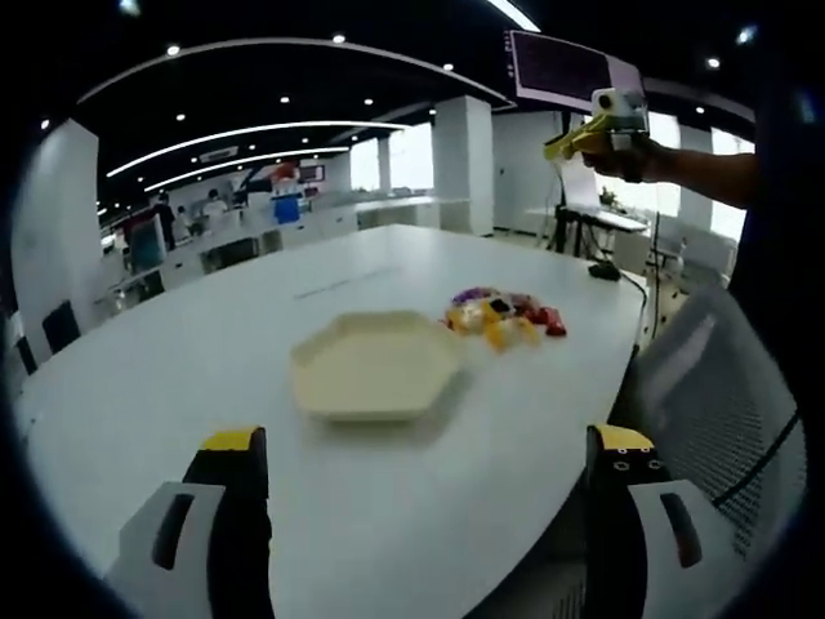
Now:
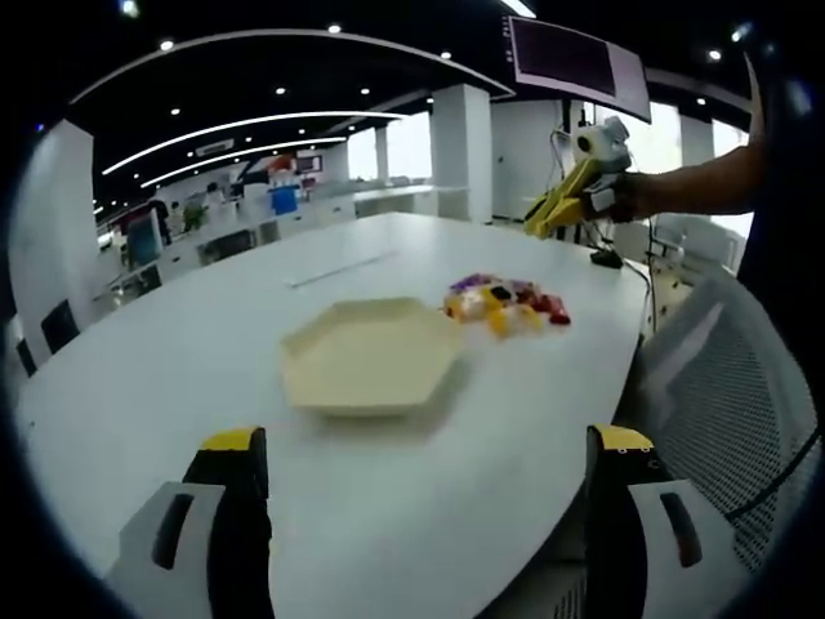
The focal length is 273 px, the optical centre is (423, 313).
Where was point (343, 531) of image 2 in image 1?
[348, 529]
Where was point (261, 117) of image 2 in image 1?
[264, 126]
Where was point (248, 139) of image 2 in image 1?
[251, 147]
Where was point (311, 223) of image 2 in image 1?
[313, 233]
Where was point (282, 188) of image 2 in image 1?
[285, 197]
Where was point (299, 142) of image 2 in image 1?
[302, 151]
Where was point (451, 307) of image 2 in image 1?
[452, 319]
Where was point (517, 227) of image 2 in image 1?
[517, 239]
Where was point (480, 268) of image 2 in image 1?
[479, 282]
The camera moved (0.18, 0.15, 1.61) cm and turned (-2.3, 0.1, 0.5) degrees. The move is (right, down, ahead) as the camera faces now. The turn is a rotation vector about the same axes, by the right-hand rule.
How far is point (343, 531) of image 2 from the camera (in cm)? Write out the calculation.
Same point in image 1: (348, 529)
Lens distortion: too large to triangulate
Estimated depth ≈ 13.9 cm
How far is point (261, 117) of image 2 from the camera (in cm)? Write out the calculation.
Same point in image 1: (264, 126)
Lens distortion: too large to triangulate
Estimated depth ≈ 336.0 cm
